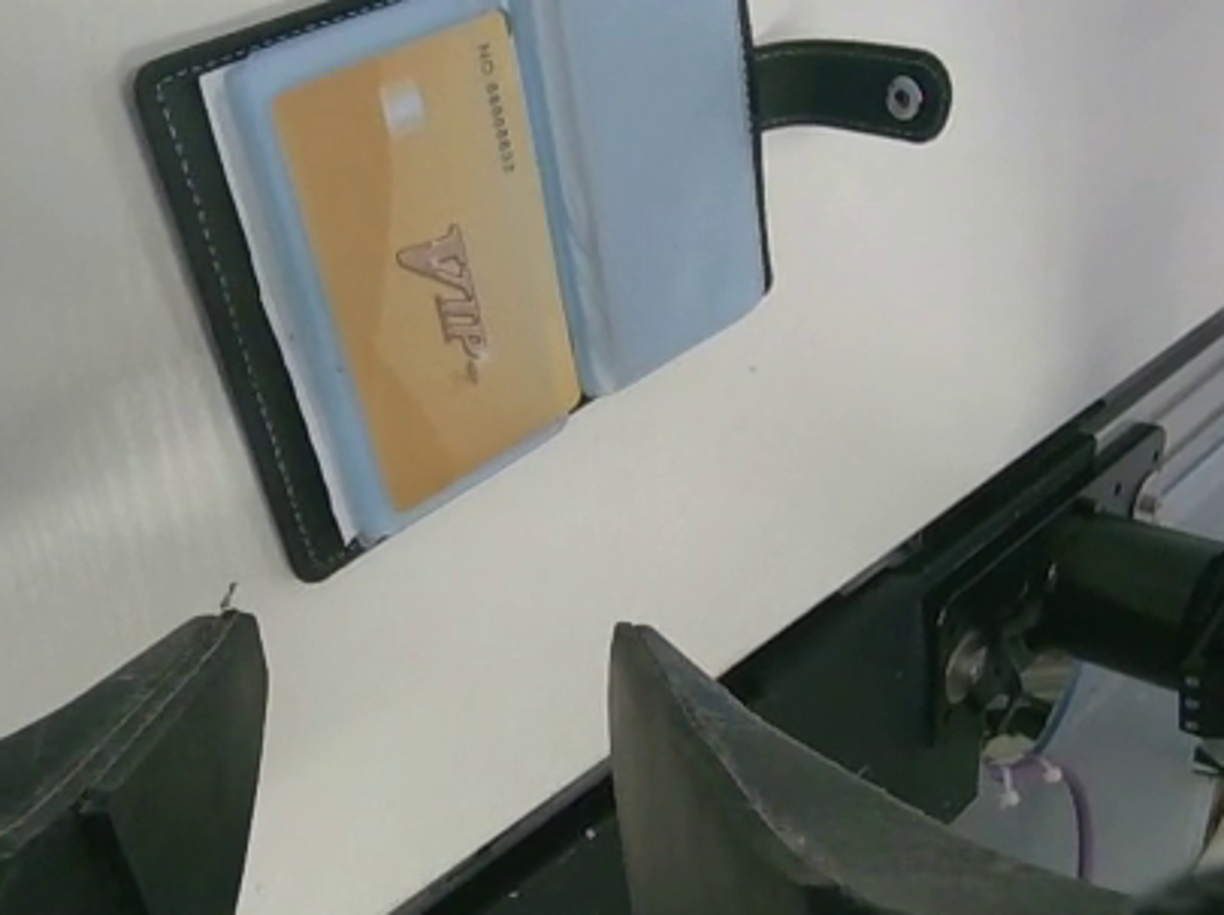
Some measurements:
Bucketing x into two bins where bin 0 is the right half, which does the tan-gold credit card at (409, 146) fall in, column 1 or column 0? Column 1.
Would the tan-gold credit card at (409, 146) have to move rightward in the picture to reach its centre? Yes.
